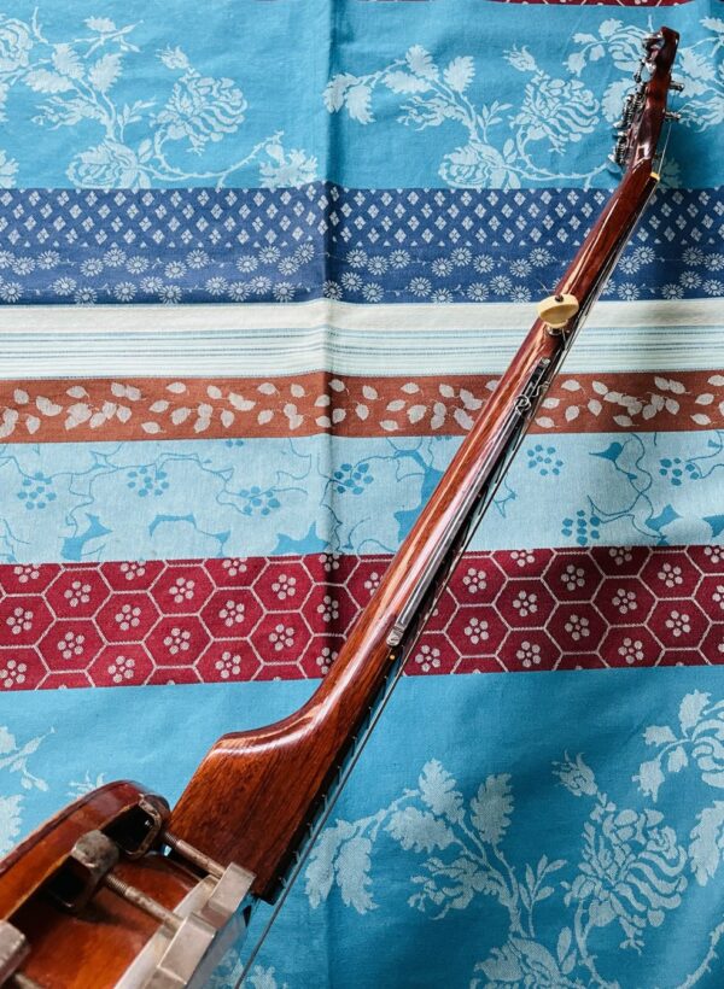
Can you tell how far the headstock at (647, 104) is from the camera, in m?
It's 1.192m away.

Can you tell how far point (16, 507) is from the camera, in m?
It's 1.107m away.

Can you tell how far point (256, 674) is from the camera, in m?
It's 1.059m away.

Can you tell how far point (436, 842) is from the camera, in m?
It's 1.008m away.

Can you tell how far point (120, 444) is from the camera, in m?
It's 1.133m away.

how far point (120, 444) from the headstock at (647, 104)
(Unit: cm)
I get 54.9cm.

